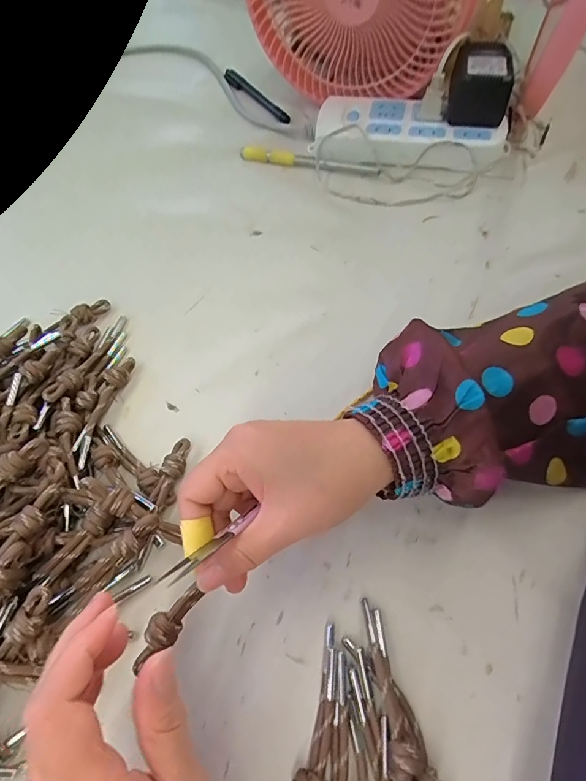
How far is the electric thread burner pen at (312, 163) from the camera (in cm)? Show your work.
Opposite edges: (240, 152), (380, 172)
Actual size across the line of sight ≈ 14.7 cm
Apparent size = √((380 - 240)² + (172 - 152)²) = 141 px
Focal length ≈ 430 px
Distance from the camera = focal length × actual size / apparent size = 430 × 14.7 / 141 = 44.8 cm
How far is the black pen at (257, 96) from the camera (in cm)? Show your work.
Opposite edges: (224, 72), (289, 124)
Actual size across the line of sight ≈ 10.0 cm
Apparent size = √((289 - 224)² + (124 - 72)²) = 83 px
Distance from the camera = focal length × actual size / apparent size = 430 × 10.0 / 83 = 51.8 cm
